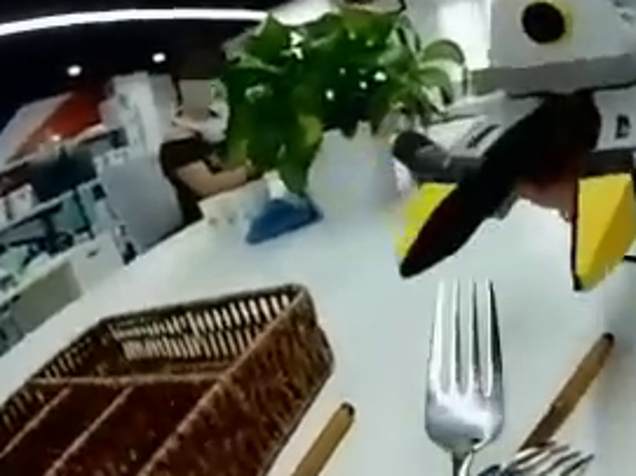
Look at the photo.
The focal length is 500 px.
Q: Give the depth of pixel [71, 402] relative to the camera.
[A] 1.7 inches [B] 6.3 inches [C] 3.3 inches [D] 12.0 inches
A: D
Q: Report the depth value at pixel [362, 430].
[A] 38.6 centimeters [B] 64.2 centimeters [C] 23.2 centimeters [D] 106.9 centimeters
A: C
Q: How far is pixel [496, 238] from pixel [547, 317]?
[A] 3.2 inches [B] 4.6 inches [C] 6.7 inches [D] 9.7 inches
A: C
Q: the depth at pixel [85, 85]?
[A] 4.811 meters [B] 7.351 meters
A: A
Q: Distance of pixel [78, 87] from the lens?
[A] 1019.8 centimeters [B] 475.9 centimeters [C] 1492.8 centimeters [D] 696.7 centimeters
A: B
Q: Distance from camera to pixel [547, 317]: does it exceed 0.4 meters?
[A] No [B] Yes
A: A
